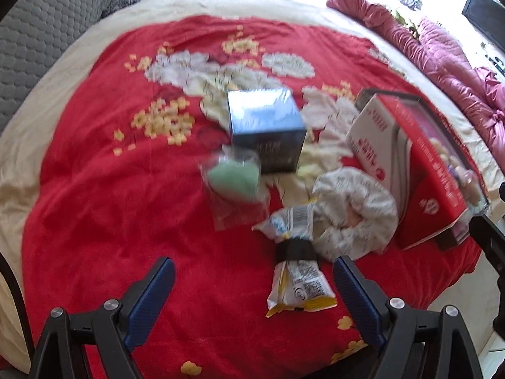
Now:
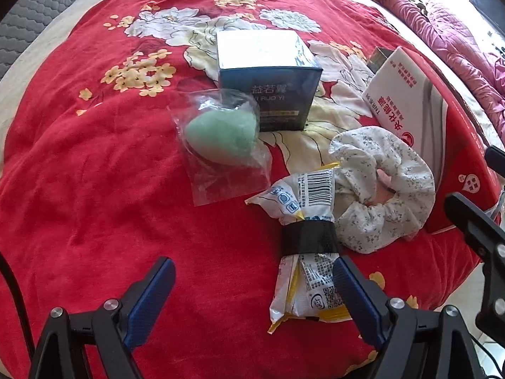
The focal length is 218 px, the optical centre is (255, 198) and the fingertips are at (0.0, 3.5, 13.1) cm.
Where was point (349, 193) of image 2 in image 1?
[325, 220]
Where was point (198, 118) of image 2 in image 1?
[218, 168]
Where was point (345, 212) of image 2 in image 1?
[323, 233]
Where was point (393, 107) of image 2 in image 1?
[369, 147]
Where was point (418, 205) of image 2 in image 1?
[383, 227]
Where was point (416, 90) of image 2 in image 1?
[386, 133]
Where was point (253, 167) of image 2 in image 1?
[257, 203]
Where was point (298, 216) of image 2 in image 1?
[285, 236]
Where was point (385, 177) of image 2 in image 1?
[356, 206]
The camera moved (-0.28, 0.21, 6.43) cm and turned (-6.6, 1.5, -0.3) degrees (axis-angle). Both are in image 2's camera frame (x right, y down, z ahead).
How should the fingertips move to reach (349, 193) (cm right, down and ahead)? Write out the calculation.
In image 1: (325, 220)
Lens distortion: small
Corrected for the turn = (325, 220) rotated by (6.6, -1.5, 0.3) degrees = (318, 195)
Disparity in x = 318 − 349 = -31 px
Pixels from centre = 318 − 255 = 63 px
Depth = (focal length × move right − pixels from centre × move ahead) ÷ disparity = (218 × (-0.28) − 63 × 6.43) ÷ (-31) = (-61.04 − 405.09) ÷ (-31) = -466.13 ÷ (-31) = 15.0 cm
Right of the camera ≈ 6.9 cm
Down from the camera ≈ -0.4 cm
Offset = (right, down, depth) − fingertips = (6.9, -0.4, 15.0) − (0.0, 3.5, 13.1) = (6.9, -3.9, 1.9) cm
Would the fingertips close on that exact spot? no
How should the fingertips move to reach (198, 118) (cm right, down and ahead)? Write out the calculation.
In image 1: (218, 168)
Lens distortion: too large to triangulate
Depth ≈ 13.9 cm
Right of the camera ≈ -3.9 cm
Down from the camera ≈ -5.6 cm
Offset = (right, down, depth) − fingertips = (-3.9, -5.6, 13.9) − (0.0, 3.5, 13.1) = (-3.9, -9.1, 0.8) cm
Would the fingertips close on that exact spot? no
